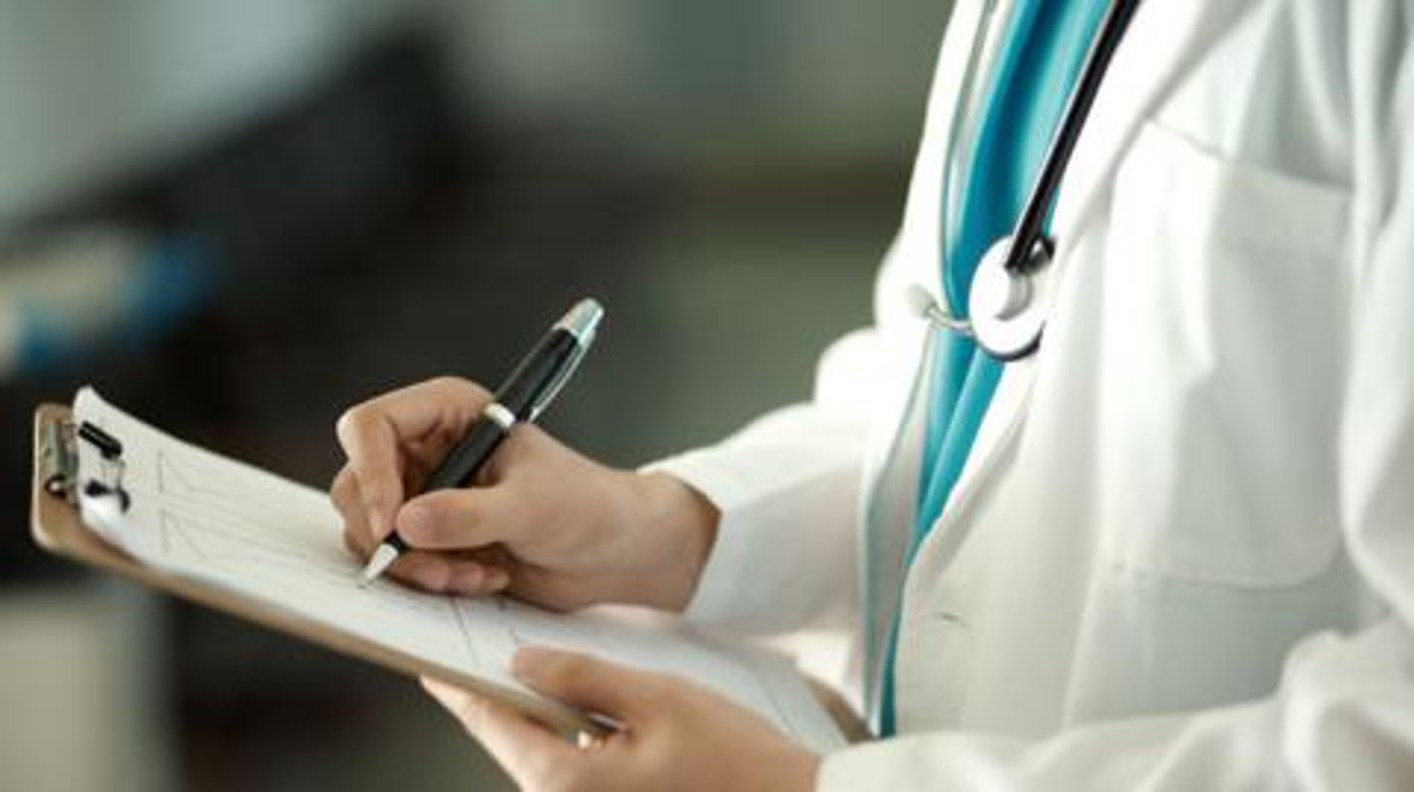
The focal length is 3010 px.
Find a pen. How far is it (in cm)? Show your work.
Position in the image: (508, 410)
Opposite edges: (360, 584), (599, 307)
Span in the image = sqrt((599 - 360)^2 + (584 - 307)^2) = 366 px
Real span: about 14.0 cm
Distance from the camera = focal length * real span / span in the image = 3010 * 14.0 / 366 = 115.1 cm
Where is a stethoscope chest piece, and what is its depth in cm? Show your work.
Position in the image: (1011, 298)
Opposite edges: (1000, 357), (1038, 239)
Span in the image = sqrt((1038 - 1000)^2 + (357 - 239)^2) = 124 px
Real span: about 4.4 cm
Distance from the camera = focal length * real span / span in the image = 3010 * 4.4 / 124 = 106.8 cm
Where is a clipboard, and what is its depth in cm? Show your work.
Position in the image: (107, 557)
Opposite edges: (30, 493), (596, 734)
Span in the image = sqrt((596 - 30)^2 + (734 - 493)^2) = 615 px
Real span: about 19.9 cm
Distance from the camera = focal length * real span / span in the image = 3010 * 19.9 / 615 = 97.4 cm
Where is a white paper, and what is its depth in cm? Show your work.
Position in the image: (387, 613)
Opposite edges: (81, 472), (841, 737)
Span in the image = sqrt((841 - 81)^2 + (737 - 472)^2) = 805 px
Real span: about 28.7 cm
Distance from the camera = focal length * real span / span in the image = 3010 * 28.7 / 805 = 107.3 cm
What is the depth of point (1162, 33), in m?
1.028
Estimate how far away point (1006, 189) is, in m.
1.156
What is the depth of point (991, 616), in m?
1.104
